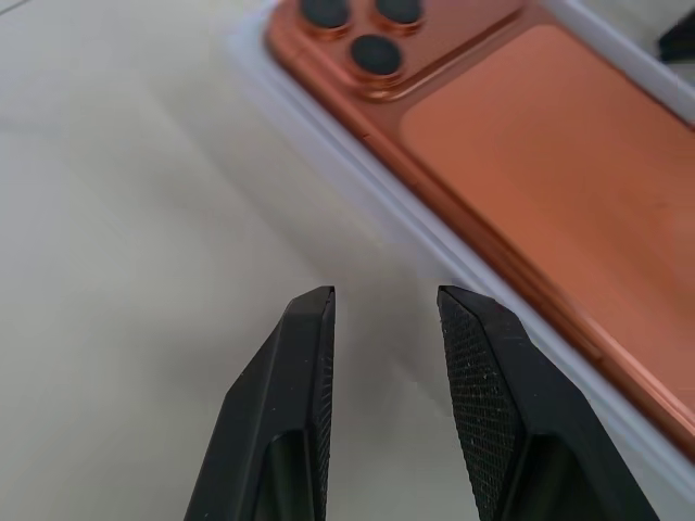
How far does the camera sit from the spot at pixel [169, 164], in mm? The spot at pixel [169, 164] sits about 129 mm away.
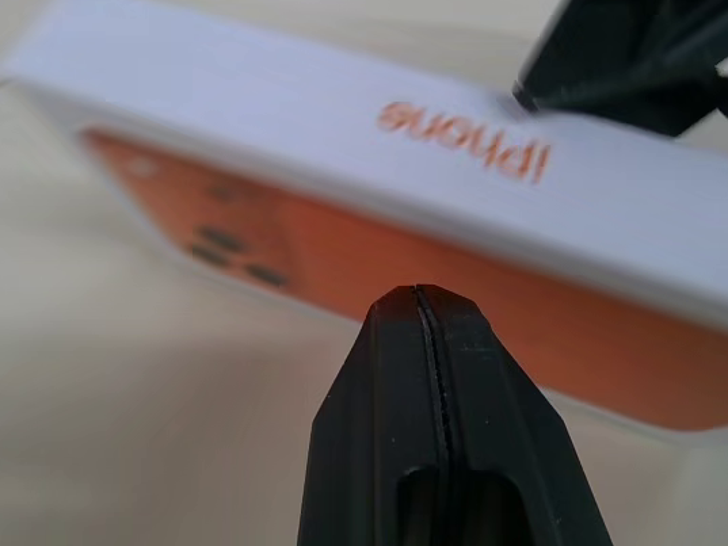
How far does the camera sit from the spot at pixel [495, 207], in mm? The spot at pixel [495, 207] sits about 94 mm away.
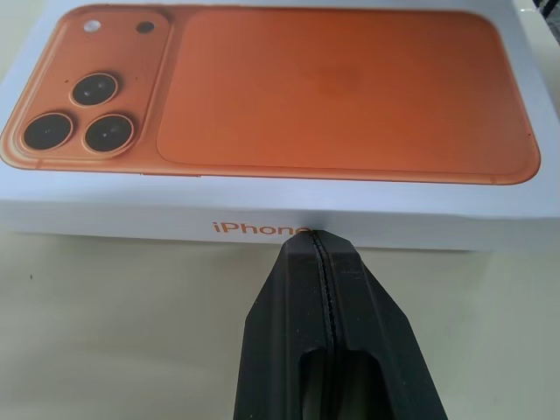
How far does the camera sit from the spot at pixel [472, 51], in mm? The spot at pixel [472, 51] sits about 109 mm away.
